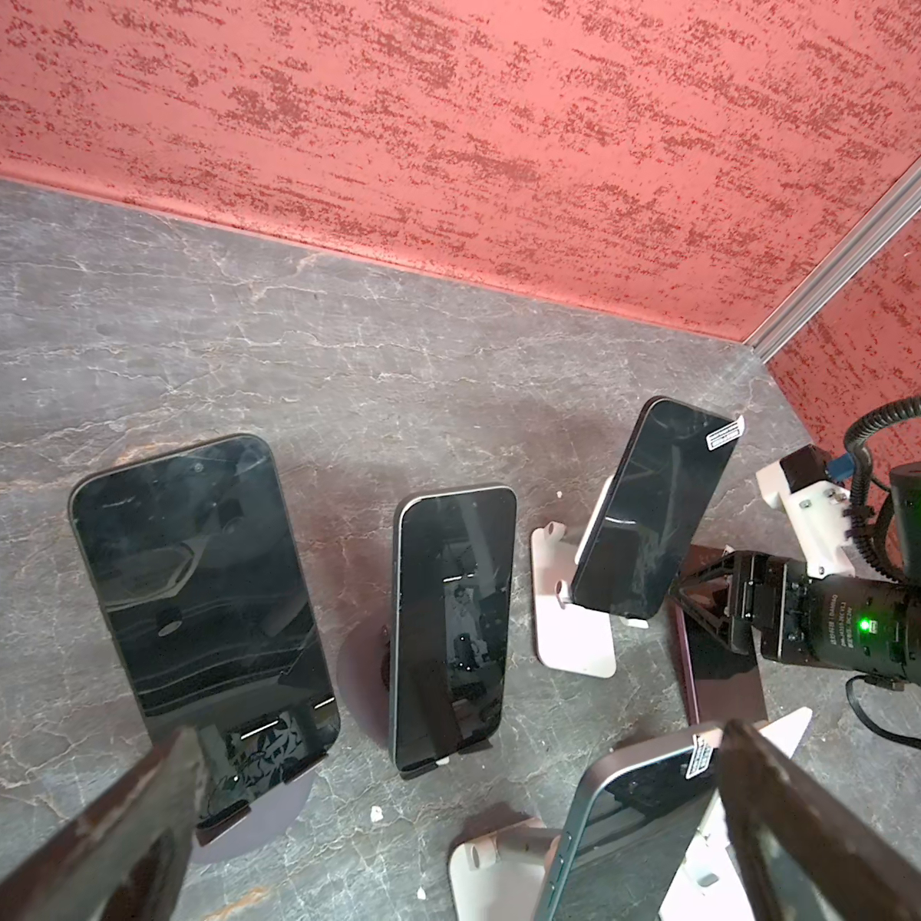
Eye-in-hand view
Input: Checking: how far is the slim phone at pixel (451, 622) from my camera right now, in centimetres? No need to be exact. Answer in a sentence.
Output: The camera sees the slim phone at pixel (451, 622) at a depth of 27 cm.
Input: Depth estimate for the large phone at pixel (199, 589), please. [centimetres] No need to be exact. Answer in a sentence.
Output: From where the picture was taken, the large phone at pixel (199, 589) is about 20 cm away.
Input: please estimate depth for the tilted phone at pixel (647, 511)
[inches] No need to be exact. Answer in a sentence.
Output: The estimated depth of the tilted phone at pixel (647, 511) from the camera is 14 in.
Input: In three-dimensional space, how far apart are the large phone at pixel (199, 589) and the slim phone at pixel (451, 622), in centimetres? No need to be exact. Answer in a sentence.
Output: The large phone at pixel (199, 589) and the slim phone at pixel (451, 622) sit about 13 cm from each other.
